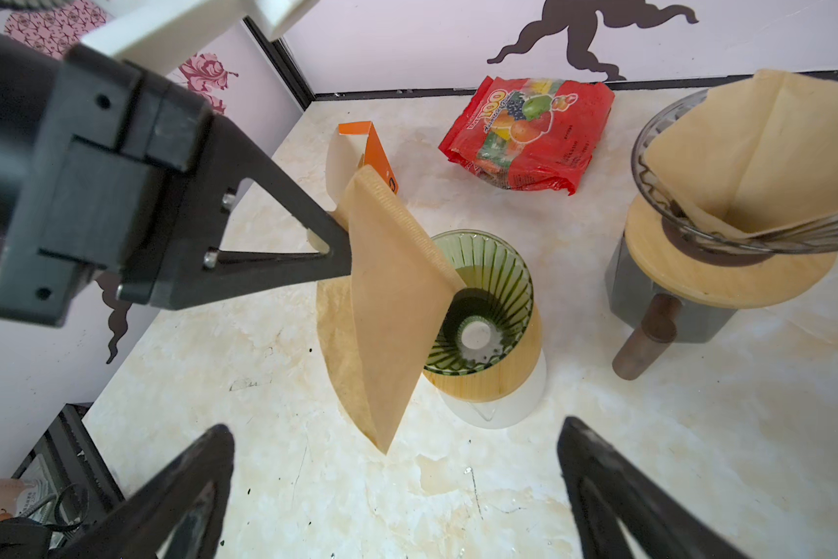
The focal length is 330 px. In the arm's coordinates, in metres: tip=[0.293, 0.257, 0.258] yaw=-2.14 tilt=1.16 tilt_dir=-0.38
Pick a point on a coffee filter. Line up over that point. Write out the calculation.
Coffee filter: pixel (391, 302)
Where the gripper would land: (506, 492)
Gap right in the image ≈ -0.017 m
Gap up in the image ≈ 0.066 m
Image right, in the arm's axes = (cos(yaw), sin(yaw)) = (cos(-2.14), sin(-2.14)) = (-0.539, -0.842)
Image up, in the arm's axes = (-sin(yaw), cos(yaw)) = (0.842, -0.539)
Move = gap right × image right + gap up × image up = -0.017 × (-0.539, -0.842) + 0.066 × (0.842, -0.539) = (0.065, -0.021) m
Target = tip + move = (0.293, 0.257) + (0.065, -0.021) = (0.358, 0.236) m
Distance to move = √(0.065² + (-0.021)²) = 0.068 m
Lined up already (within 0.02 m)? 0.068 ≥ 0.02, so no
